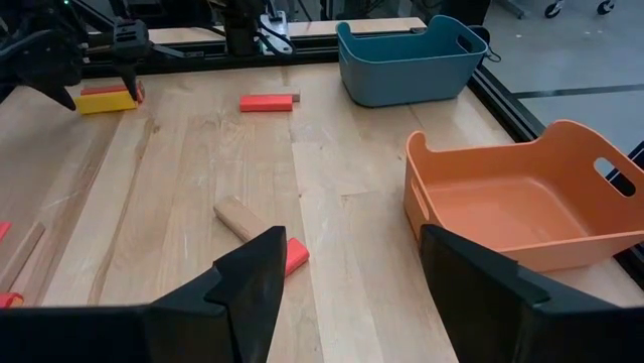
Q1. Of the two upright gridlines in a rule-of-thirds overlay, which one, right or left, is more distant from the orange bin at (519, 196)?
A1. left

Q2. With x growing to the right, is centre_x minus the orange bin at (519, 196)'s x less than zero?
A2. yes

